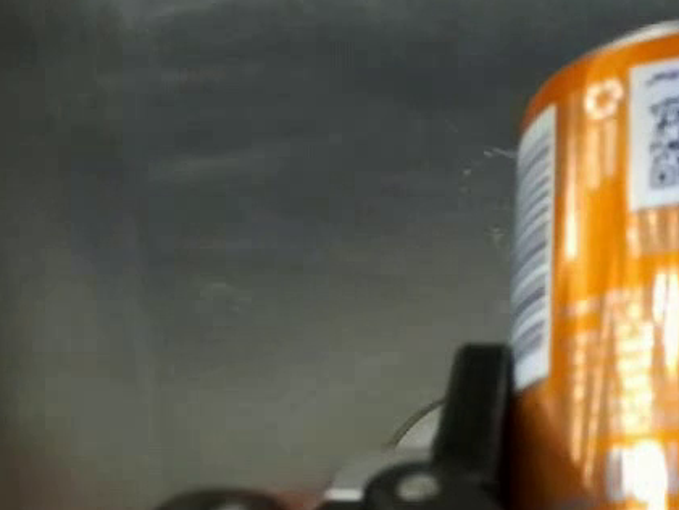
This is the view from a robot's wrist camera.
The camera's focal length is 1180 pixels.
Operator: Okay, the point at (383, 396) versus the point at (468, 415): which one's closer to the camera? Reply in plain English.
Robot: The nearer one is the point at (468, 415).
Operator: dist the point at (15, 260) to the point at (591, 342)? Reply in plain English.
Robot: That's roughly 0.287m.
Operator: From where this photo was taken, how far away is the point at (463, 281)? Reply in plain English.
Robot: Roughly 0.404m from the viewpoint.
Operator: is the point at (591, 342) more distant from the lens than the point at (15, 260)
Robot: nope
